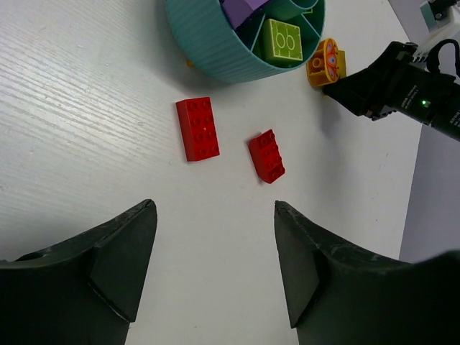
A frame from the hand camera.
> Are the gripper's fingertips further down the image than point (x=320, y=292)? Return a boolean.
False
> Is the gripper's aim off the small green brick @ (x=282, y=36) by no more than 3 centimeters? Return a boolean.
False
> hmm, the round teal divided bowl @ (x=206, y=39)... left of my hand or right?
Left
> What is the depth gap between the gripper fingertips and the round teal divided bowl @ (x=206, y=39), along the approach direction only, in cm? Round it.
16 centimeters
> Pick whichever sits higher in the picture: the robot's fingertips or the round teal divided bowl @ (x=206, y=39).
The round teal divided bowl @ (x=206, y=39)
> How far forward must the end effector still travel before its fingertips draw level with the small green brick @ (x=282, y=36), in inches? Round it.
7 inches
